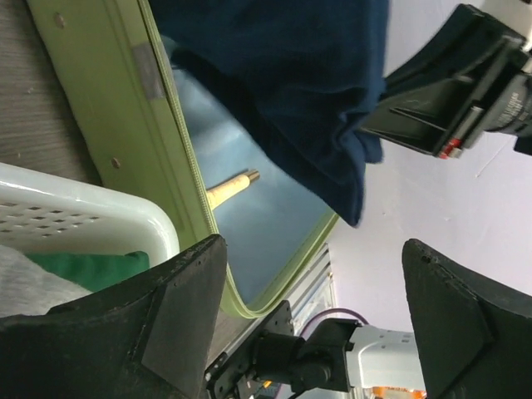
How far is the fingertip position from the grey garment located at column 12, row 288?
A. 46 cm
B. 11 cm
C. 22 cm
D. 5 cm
B
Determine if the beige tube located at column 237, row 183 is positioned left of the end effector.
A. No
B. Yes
B
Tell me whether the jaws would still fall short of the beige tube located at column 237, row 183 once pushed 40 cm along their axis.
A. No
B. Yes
A
